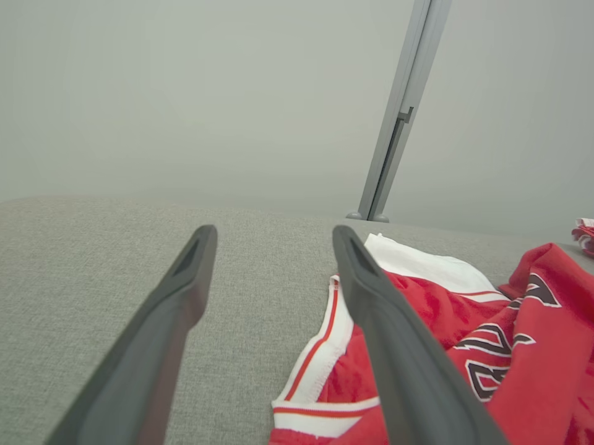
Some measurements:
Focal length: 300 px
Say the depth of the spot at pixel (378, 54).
58.5 centimetres

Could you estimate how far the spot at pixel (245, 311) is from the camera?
25.1 centimetres

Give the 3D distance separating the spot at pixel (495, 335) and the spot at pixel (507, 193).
65.1 centimetres

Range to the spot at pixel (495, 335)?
22.6 centimetres

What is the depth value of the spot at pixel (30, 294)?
23.6 centimetres

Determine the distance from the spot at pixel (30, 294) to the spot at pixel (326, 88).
57.4 centimetres

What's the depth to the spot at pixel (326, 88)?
61.1 centimetres

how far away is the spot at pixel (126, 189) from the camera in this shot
69.3 centimetres

